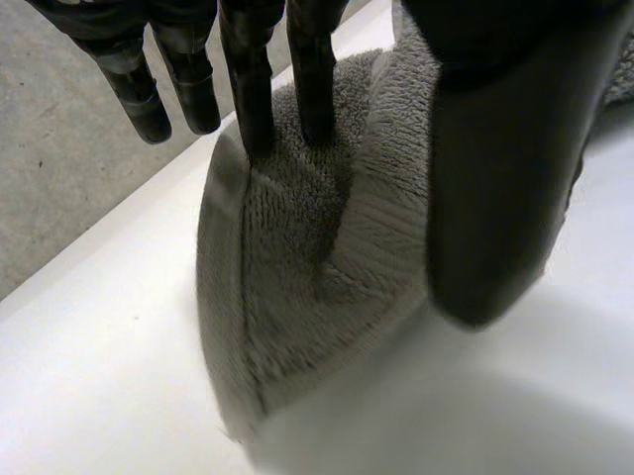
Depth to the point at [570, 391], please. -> About 0.163 m.
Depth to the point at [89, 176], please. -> About 0.536 m.
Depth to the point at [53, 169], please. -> About 0.512 m.
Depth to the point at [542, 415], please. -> About 0.160 m.
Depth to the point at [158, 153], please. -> About 0.584 m.
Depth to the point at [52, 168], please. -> About 0.510 m.
